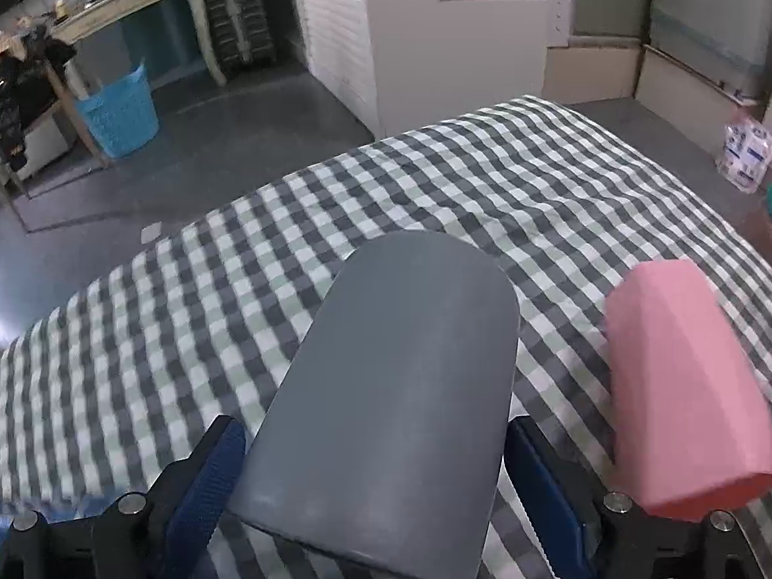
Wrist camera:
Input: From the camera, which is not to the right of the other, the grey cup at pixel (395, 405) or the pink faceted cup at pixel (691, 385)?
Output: The grey cup
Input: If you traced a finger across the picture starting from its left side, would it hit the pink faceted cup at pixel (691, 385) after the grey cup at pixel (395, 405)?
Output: Yes
